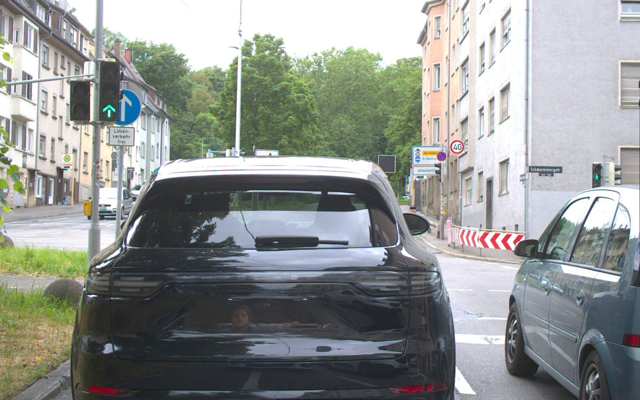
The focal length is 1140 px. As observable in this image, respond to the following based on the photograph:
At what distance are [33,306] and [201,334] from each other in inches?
265

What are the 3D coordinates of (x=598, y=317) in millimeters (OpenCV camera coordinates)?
(1672, 720, 6806)

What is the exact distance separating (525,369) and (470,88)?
45.7 m

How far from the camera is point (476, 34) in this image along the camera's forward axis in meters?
51.7

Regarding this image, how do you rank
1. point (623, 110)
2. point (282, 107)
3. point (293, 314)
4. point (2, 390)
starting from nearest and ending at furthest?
1. point (293, 314)
2. point (2, 390)
3. point (623, 110)
4. point (282, 107)

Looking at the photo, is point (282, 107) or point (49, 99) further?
point (49, 99)

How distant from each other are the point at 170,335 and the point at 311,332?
25.7 inches

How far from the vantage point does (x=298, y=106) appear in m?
64.2

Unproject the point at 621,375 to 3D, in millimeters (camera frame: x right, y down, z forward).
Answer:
(1676, 986, 6301)

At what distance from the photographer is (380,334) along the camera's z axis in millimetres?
5310

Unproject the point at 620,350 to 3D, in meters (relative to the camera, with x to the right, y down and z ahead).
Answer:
(1.69, 0.86, 6.38)

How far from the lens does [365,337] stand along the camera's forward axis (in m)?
5.28

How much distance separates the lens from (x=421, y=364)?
526 cm

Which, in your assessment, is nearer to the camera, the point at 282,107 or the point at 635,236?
the point at 635,236

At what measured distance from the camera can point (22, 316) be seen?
36.1ft

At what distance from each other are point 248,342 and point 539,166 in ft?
105

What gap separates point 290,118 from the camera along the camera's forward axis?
201 feet

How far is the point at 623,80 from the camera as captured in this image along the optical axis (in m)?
36.0

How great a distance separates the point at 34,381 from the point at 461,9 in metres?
54.4

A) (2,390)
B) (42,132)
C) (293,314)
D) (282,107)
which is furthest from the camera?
(42,132)

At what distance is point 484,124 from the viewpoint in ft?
165

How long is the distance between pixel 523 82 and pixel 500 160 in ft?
19.4
